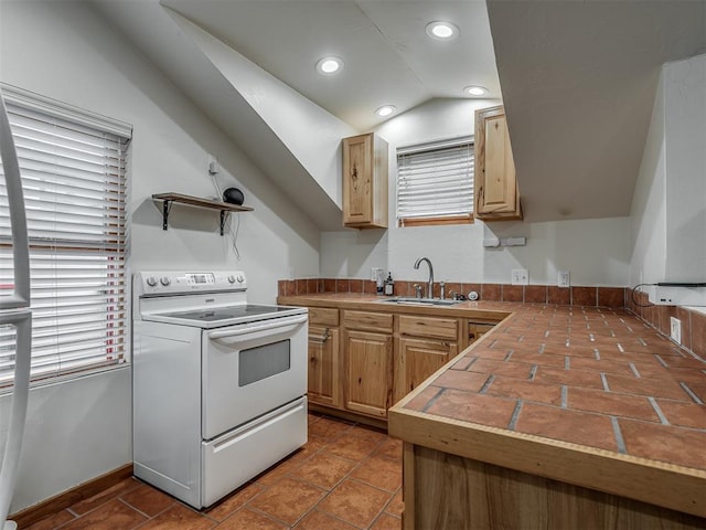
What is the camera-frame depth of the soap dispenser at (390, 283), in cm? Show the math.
Edge pixels: (389, 271), (389, 296)
Physical span across the view ≈ 21.0 cm
Span in the image = 296 - 271 = 25 px
Focal length ≈ 380 px
Depth = focal length × physical span / span in the image = 380 × 21.0 / 25 = 319.2 cm
